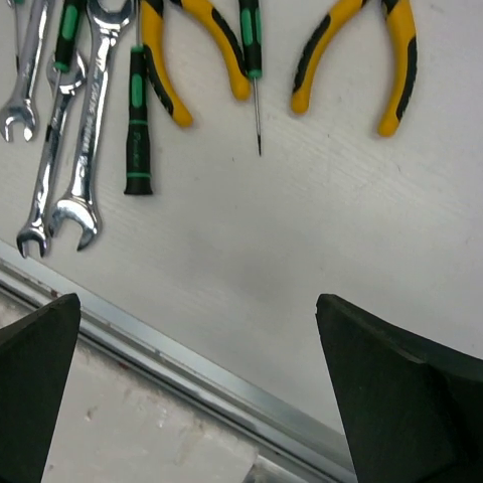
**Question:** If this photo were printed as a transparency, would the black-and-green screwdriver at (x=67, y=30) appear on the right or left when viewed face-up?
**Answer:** Left.

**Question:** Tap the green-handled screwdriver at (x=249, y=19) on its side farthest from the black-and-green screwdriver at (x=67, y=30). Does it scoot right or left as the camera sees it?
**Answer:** Left.

